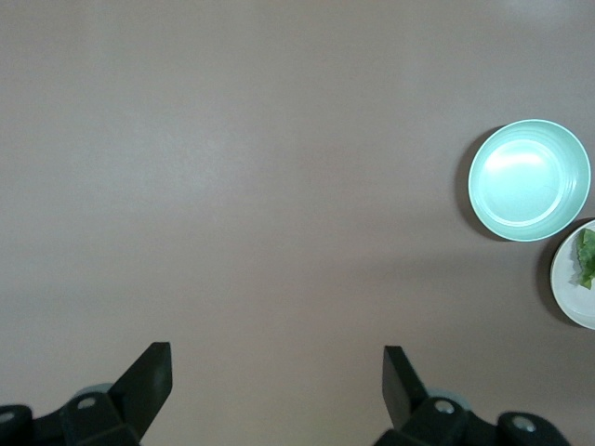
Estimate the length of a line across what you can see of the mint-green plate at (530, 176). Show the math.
Real size ≈ 19.8 cm
Edges: (529, 120), (529, 241)
Size in the image = 241 - 120 = 121 px
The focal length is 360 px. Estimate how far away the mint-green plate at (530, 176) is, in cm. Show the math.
Distance from the camera = focal length × real size / size in the image = 360 × 19.8 / 121 = 58.9 cm
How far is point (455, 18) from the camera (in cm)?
58.0
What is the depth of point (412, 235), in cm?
62.4
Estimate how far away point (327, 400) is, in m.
0.662
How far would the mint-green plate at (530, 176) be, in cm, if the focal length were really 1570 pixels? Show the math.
Distance from the camera = focal length × real size / size in the image = 1570 × 19.8 / 121 = 256.9 cm
